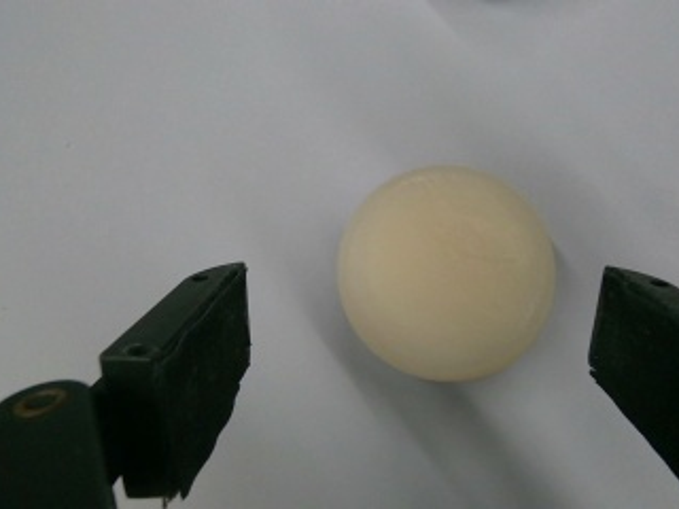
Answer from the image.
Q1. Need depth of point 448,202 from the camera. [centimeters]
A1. It's about 13.8 cm away.

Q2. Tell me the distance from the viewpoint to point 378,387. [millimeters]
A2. About 162 mm from the camera.

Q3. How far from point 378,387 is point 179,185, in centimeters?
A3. It's about 10.7 cm.

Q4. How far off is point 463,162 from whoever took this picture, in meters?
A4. The camera is 0.170 m from point 463,162.

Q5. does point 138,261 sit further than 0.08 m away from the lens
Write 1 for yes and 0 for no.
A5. 1

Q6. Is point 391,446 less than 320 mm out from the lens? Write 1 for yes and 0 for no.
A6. 1

